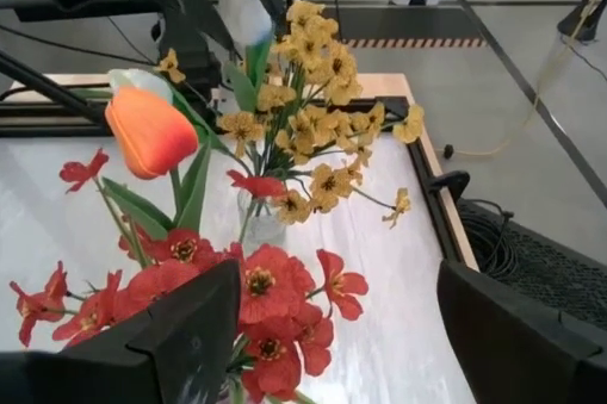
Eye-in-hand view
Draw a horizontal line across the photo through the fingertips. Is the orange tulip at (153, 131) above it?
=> yes
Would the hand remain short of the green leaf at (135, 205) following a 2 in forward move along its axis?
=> yes
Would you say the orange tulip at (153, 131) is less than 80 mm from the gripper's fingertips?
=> no
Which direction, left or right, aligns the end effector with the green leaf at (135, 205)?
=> left
